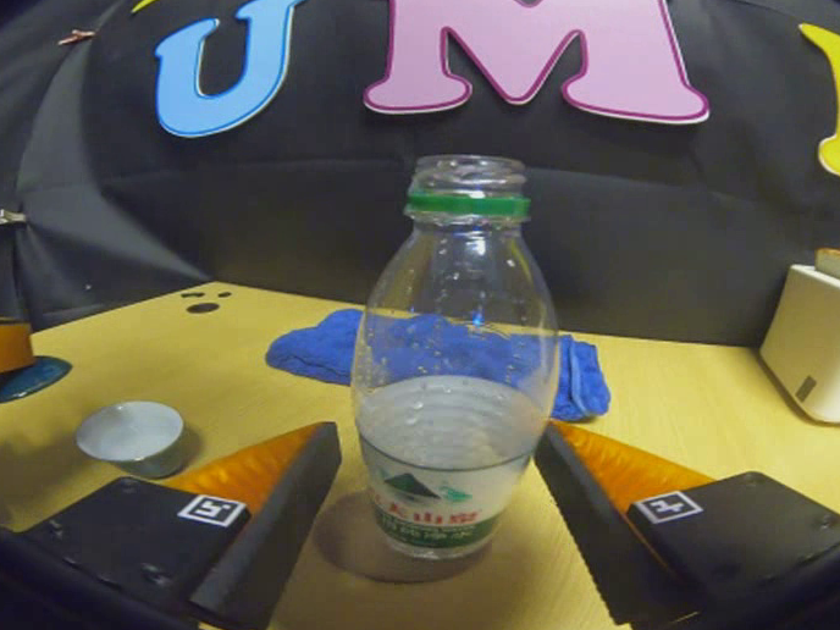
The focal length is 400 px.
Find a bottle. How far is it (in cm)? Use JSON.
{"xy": [458, 332], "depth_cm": 11.1}
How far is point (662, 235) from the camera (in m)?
0.415
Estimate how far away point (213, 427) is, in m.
0.299
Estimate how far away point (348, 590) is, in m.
0.161
